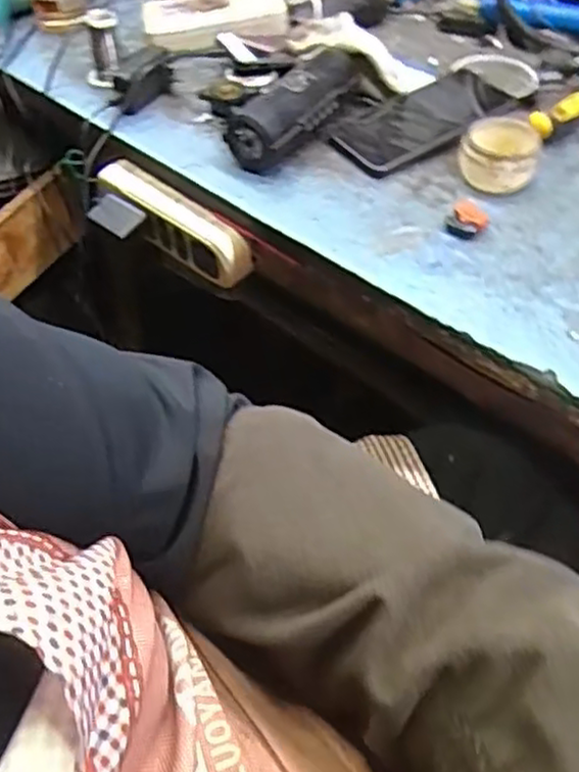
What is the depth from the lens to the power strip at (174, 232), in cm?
67.8
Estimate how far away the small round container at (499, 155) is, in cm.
61.7
